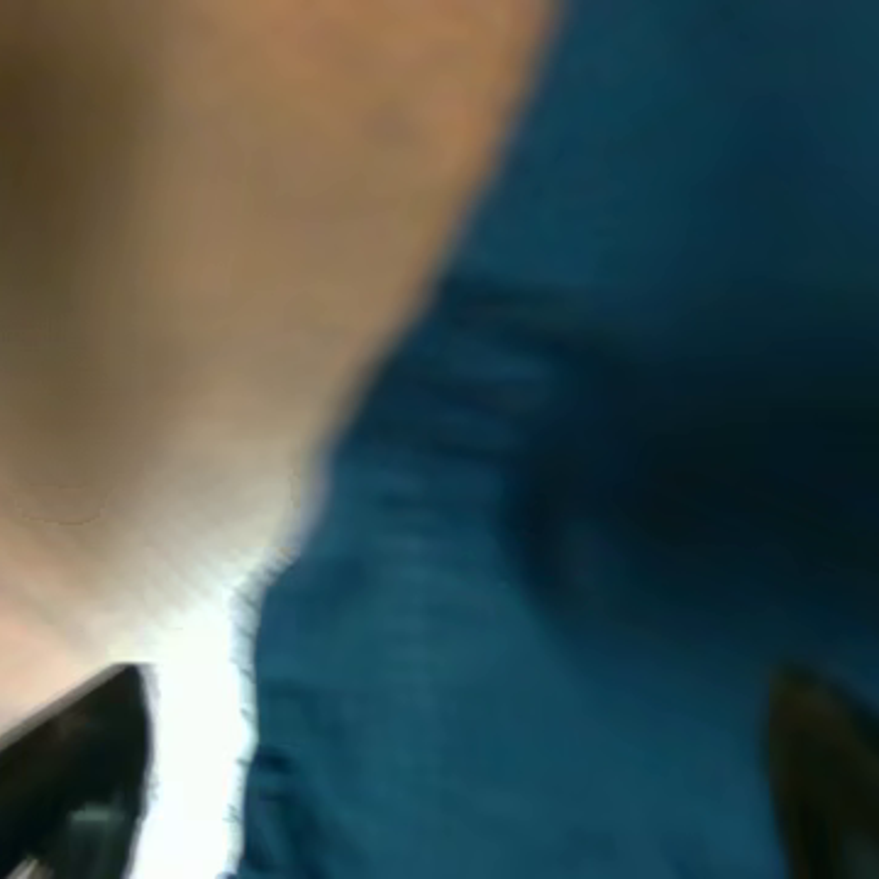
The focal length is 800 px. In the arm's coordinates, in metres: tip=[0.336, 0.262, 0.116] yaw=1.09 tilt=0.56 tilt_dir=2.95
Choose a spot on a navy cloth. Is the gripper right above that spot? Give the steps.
Navy cloth: at (802, 401)
Spot straight below the gripper: (530, 613)
Offset right in the image ≈ 0.071 m
Offset up in the image ≈ 0.056 m
Image right, in the arm's axes = (cos(yaw), sin(yaw)) = (cos(1.09), sin(1.09)) = (0.462, 0.887)
Image up, in the arm's axes = (-sin(yaw), cos(yaw)) = (-0.887, 0.462)
Move = offset right × image right + offset up × image up = 0.071 × (0.462, 0.887) + 0.056 × (-0.887, 0.462) = (-0.017, 0.089) m
New position = tip + move = (0.336, 0.262) + (-0.017, 0.089) = (0.319, 0.351) m
Length of the move = √((-0.017)² + 0.089²) = 0.091 m
Lined up (within 0.02 m)? 0.091 ≥ 0.02, so no
